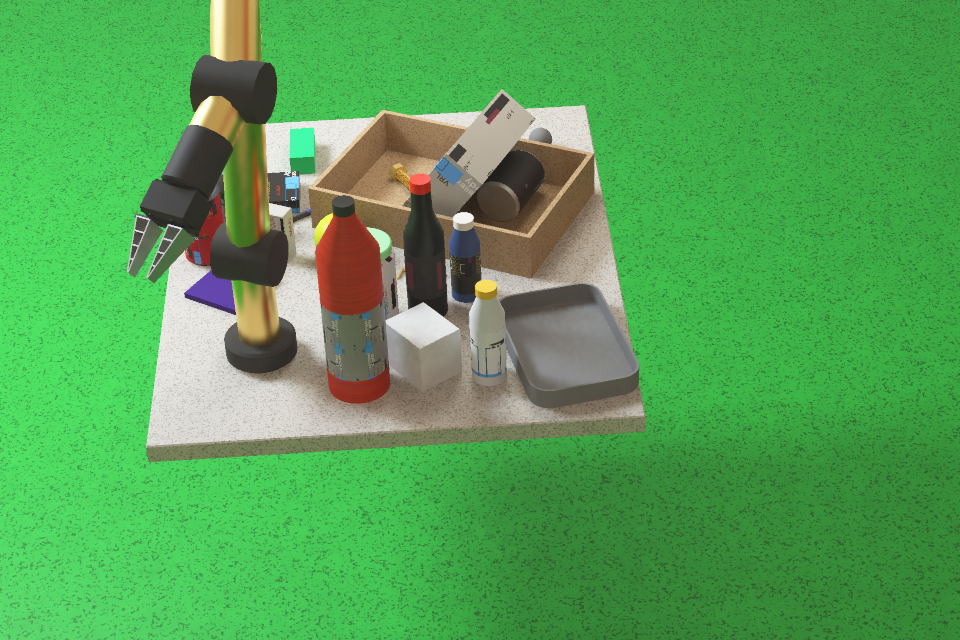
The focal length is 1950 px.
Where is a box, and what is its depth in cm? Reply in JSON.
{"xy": [423, 346], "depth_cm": 271.9}
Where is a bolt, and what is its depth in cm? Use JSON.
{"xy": [400, 175], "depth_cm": 318.6}
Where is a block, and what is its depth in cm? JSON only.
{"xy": [303, 150], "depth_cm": 323.6}
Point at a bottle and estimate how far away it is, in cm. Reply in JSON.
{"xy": [464, 258], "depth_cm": 288.2}
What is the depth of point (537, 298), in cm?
290.3
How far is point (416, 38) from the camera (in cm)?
510.5
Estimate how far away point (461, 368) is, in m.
2.790
